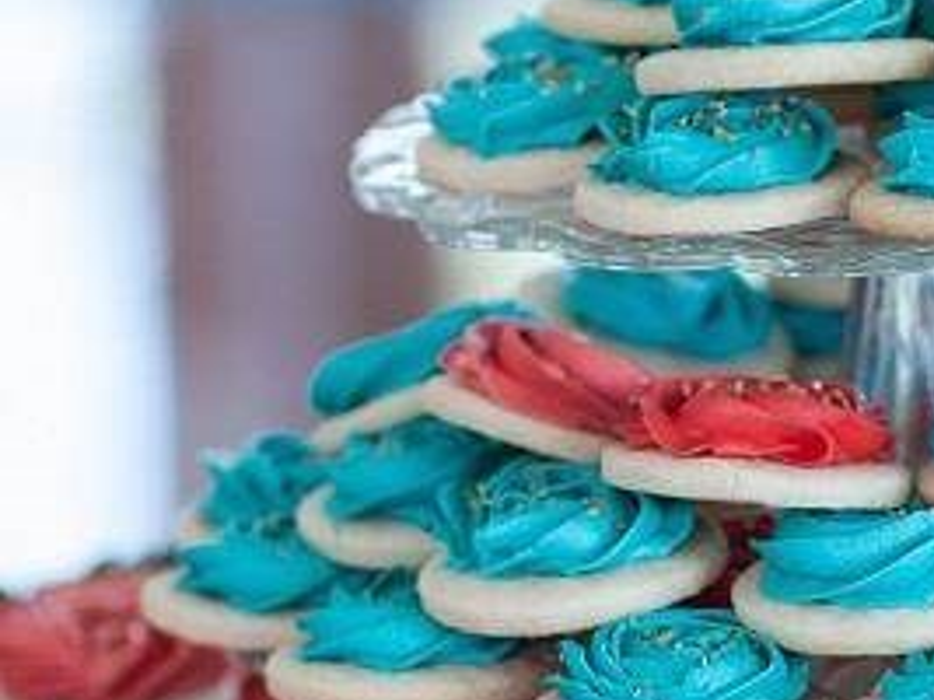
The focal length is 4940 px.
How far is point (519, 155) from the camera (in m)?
0.893
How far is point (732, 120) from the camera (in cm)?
85.5
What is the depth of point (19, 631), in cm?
99.5
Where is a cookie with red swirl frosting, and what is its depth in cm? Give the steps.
Location: (757, 446)
Edges: (624, 435), (897, 456)
Span in the image = sqrt((897 - 624)**2 + (456 - 435)**2) = 274 px
Physical span ~ 4.6 cm
Depth = focal length * physical span / span in the image = 4940 * 4.6 / 274 = 82.9 cm
